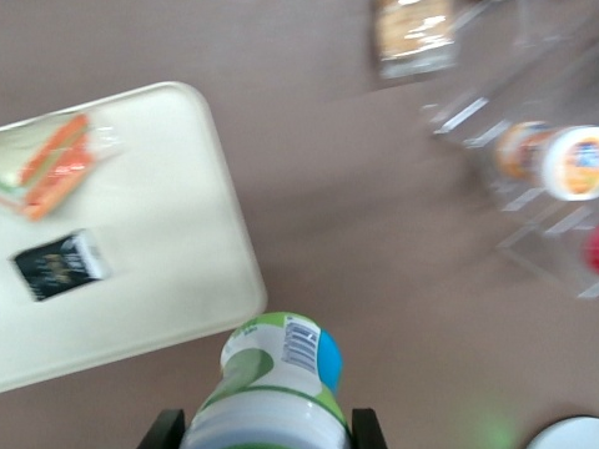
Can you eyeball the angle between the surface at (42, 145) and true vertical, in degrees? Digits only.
60
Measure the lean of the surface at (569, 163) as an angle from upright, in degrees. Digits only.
87
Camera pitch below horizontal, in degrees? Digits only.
74
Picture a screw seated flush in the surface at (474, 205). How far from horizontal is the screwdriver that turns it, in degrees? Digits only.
90
